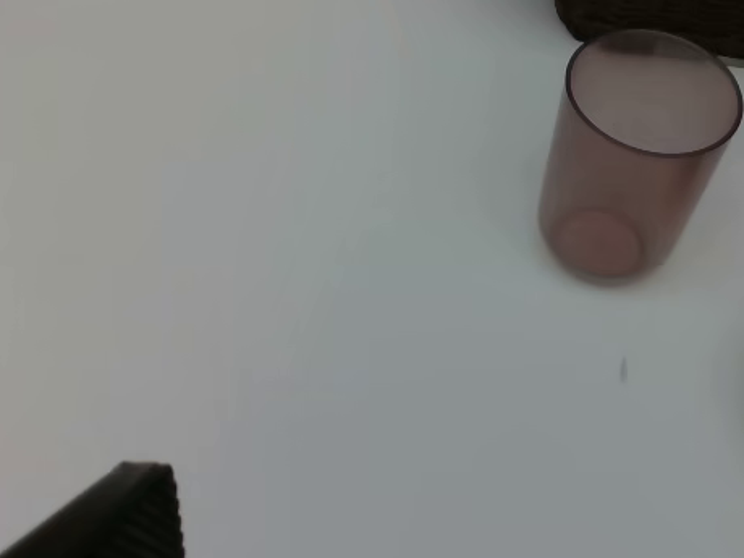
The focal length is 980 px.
Determine the length of the mauve cup.

around 10.8 cm

Would you mind estimating how wide the mauve cup is?

around 6.6 cm

Tell me the distance between the camera and the mauve cup.

around 35.5 cm

